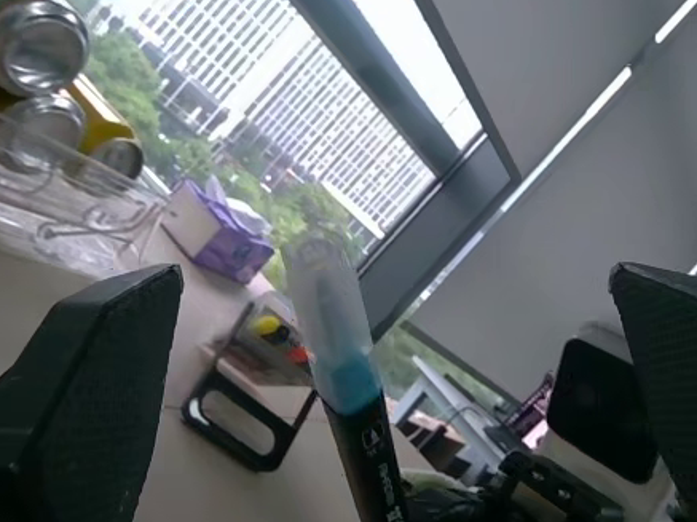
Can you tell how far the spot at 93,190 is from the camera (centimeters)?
42.7 cm
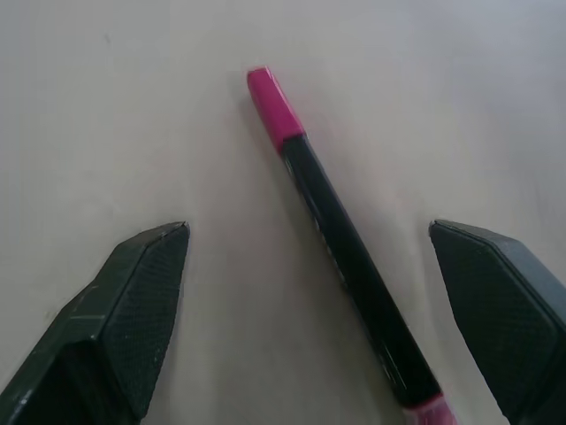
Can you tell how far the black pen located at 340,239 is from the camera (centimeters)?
9.7 cm
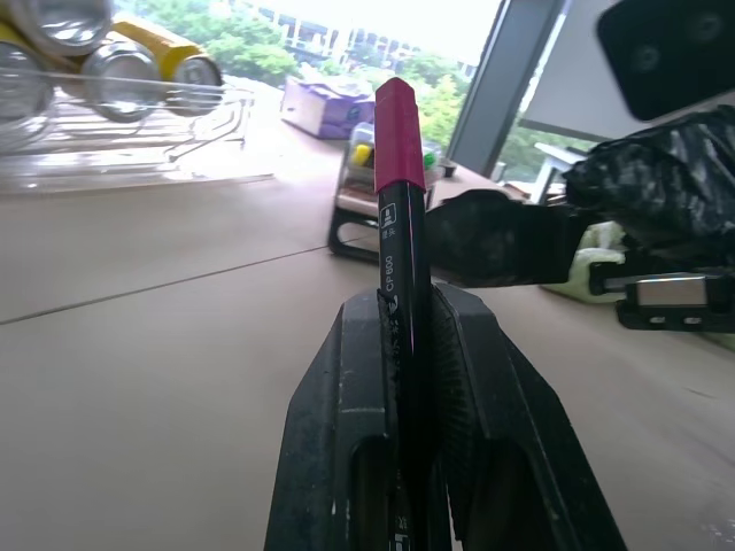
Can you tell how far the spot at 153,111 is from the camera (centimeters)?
34.9 cm
